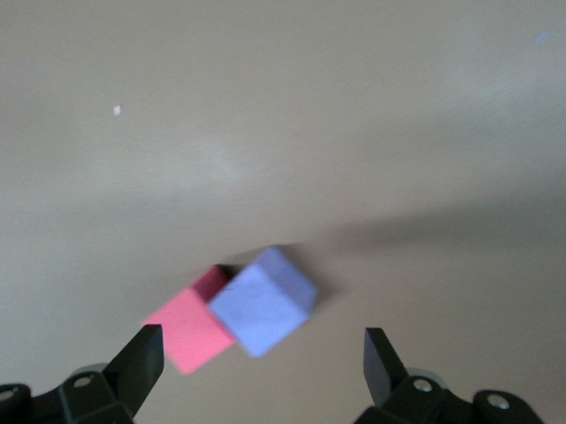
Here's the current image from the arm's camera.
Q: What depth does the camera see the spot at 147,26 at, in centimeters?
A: 30.7 cm
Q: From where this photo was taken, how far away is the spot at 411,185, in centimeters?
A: 29.2 cm
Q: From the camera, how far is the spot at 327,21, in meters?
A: 0.281 m
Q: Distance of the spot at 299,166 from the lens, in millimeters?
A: 306 mm
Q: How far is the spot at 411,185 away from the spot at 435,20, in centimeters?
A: 13.1 cm
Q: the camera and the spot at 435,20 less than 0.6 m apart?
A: yes
